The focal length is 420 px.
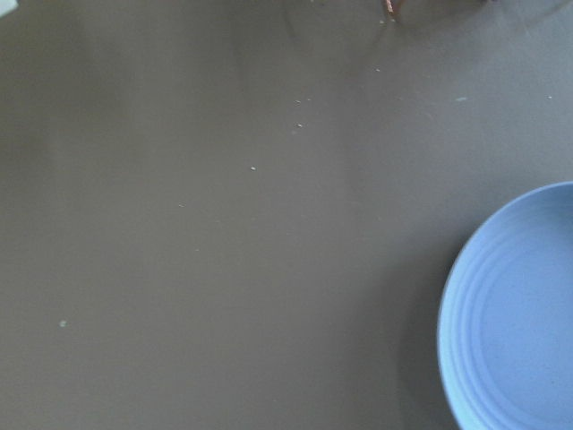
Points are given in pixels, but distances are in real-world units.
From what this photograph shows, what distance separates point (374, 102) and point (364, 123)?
19 millimetres

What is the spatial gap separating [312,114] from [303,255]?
111mm

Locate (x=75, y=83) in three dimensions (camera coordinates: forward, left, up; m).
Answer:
(0.323, 0.164, 0.104)

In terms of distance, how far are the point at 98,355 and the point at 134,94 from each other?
0.648 ft

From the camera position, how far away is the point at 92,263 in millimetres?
308

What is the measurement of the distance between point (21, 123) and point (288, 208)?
0.215m

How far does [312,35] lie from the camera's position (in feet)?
1.101

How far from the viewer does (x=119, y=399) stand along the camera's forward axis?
0.298m

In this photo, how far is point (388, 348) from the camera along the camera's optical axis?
1.023 ft

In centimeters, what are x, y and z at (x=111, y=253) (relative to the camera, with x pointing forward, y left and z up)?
(30.9, 13.0, -2.7)

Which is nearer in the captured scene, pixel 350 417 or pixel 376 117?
pixel 350 417

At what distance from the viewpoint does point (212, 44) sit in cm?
33.1

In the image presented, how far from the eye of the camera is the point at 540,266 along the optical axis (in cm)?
31.8

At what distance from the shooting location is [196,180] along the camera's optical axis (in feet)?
1.044

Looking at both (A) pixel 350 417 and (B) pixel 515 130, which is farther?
(B) pixel 515 130

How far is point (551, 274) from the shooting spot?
318mm

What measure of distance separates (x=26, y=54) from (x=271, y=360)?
0.993 ft

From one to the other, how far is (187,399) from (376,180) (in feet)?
0.704

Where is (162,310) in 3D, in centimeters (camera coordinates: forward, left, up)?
(30.6, 9.1, -6.8)

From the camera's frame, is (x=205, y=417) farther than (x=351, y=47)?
No

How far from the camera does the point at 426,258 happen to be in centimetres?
32.0
